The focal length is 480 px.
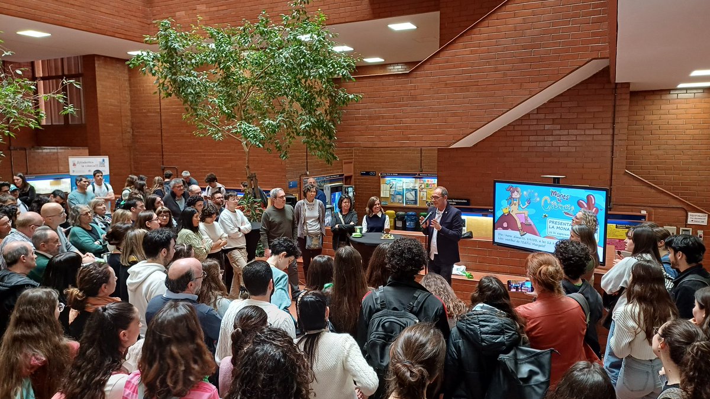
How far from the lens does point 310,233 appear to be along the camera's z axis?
24.3 ft

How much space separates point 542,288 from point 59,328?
2762 mm

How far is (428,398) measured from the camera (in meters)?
2.51

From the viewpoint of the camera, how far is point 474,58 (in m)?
7.35

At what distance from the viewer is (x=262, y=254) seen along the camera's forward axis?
26.2ft

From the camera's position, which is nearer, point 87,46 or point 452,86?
point 452,86

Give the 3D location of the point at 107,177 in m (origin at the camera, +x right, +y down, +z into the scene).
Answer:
(-6.35, -0.56, 12.30)

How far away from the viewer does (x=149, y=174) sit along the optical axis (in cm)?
1345

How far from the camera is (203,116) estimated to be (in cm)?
852

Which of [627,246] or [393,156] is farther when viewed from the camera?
[393,156]

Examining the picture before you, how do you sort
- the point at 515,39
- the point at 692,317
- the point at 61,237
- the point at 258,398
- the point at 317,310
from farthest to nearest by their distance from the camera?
the point at 515,39
the point at 61,237
the point at 692,317
the point at 317,310
the point at 258,398

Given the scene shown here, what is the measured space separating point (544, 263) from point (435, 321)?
0.83 meters

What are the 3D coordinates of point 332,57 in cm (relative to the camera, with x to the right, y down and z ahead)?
(-41, -253, 852)

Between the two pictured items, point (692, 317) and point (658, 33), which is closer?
point (692, 317)

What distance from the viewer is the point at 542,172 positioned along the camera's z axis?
885 cm

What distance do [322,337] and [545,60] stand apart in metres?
5.99

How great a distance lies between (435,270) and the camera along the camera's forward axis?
20.9ft

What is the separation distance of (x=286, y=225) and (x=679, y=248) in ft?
16.4

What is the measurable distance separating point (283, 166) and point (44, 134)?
8.19 m

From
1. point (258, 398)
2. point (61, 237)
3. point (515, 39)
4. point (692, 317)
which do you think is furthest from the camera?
point (515, 39)

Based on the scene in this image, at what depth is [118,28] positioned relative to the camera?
11.1m

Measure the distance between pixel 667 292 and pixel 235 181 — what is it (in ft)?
35.0

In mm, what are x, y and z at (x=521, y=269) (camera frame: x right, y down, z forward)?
(2307, 967, 6629)
